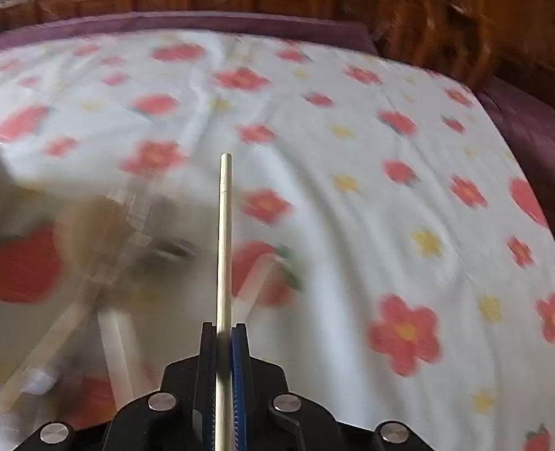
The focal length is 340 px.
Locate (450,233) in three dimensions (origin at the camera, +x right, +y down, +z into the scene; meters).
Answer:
(0.149, 0.005, 0.269)

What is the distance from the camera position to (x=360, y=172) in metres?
0.302

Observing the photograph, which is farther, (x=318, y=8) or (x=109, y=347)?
(x=318, y=8)

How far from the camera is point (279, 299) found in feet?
0.689

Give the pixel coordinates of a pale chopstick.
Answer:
[225,237]

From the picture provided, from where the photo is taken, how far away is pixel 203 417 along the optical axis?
0.233 feet

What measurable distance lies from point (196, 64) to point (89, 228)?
31.3 centimetres

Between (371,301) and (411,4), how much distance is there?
745mm

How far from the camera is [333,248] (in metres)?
0.241

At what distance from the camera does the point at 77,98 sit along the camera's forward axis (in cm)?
35.3

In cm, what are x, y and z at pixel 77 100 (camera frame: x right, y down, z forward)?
(-23.6, -15.9, 34.9)

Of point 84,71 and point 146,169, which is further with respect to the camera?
point 84,71

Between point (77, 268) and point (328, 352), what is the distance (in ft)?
0.539

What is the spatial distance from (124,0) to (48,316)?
4.163ft

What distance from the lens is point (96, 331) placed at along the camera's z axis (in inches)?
7.05

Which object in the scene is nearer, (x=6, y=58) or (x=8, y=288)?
(x=8, y=288)

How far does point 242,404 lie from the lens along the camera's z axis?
0.250ft

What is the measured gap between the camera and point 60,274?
0.653 feet
